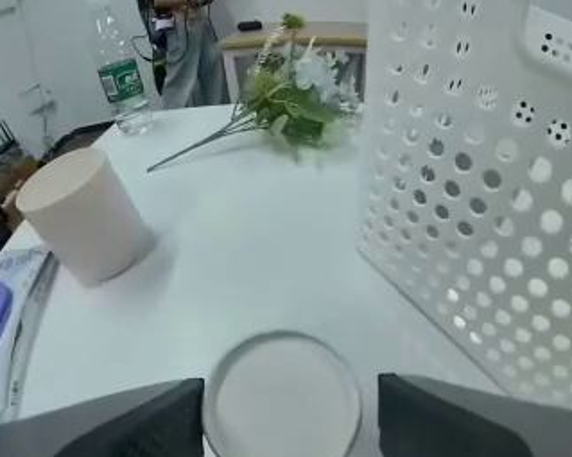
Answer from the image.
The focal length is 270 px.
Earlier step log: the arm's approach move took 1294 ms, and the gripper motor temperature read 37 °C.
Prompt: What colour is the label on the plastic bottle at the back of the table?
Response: Green

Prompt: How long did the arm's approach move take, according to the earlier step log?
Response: 1294 ms

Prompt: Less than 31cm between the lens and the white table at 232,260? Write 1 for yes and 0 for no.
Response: 1

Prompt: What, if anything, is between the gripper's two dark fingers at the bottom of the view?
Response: A round, pale object with a grey rim is between the fingers, though it isn't clear whether they are touching it.

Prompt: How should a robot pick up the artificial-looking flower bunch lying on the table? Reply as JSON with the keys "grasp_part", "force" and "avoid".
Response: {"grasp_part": "stem", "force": "gentle", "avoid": "crushing the petals and leaves"}

